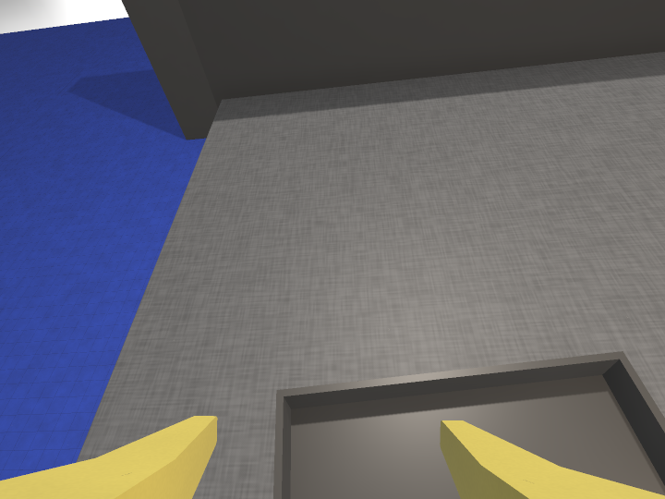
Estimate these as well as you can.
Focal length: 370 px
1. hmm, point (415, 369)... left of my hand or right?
right
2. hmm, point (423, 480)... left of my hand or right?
right
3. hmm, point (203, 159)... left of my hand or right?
left
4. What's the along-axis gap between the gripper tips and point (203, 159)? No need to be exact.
379 millimetres
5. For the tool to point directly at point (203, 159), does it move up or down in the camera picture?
up
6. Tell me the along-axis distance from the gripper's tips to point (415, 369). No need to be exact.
159 millimetres
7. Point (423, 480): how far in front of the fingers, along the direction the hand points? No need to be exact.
109 millimetres
